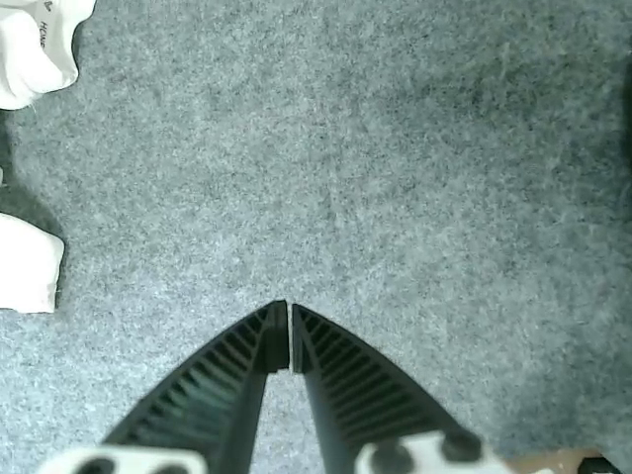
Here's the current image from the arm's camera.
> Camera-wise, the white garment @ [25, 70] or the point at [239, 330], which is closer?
the point at [239, 330]
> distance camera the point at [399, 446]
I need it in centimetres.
7.4 centimetres
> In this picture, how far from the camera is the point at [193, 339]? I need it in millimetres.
268 millimetres
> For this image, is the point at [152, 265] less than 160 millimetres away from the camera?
no
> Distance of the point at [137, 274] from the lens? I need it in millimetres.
268 millimetres
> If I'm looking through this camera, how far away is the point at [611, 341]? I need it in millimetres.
228 millimetres
